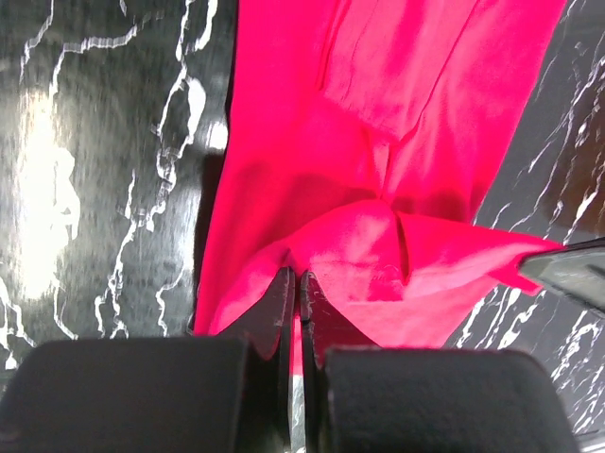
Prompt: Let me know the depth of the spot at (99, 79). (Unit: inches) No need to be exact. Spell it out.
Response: Seven inches

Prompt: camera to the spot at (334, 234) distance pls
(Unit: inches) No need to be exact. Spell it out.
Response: Seven inches

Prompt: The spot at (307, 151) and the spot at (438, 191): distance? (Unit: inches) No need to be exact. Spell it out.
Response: Four inches

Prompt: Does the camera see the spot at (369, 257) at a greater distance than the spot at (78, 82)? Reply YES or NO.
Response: YES

